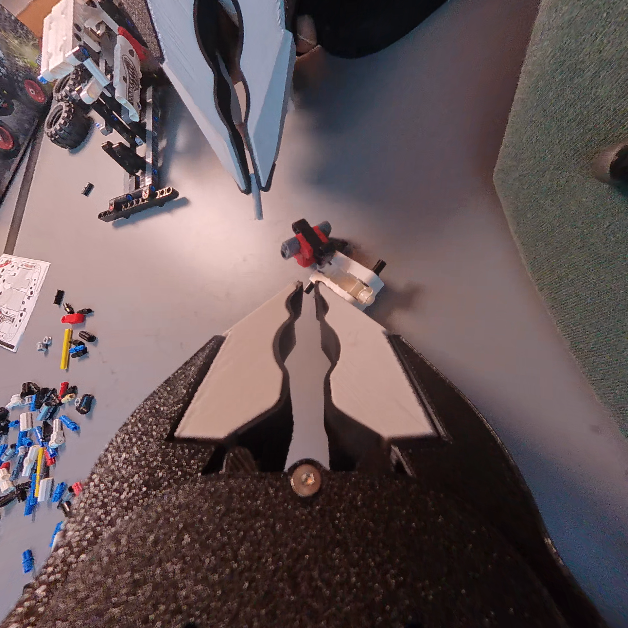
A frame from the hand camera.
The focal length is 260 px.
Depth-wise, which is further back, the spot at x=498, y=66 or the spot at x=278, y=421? The spot at x=498, y=66 is deeper.
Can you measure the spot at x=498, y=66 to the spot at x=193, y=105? It's about 175 millimeters.
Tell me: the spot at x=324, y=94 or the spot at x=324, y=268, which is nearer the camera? Pretty sure it's the spot at x=324, y=268.
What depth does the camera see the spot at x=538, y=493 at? Looks like 110 millimeters.
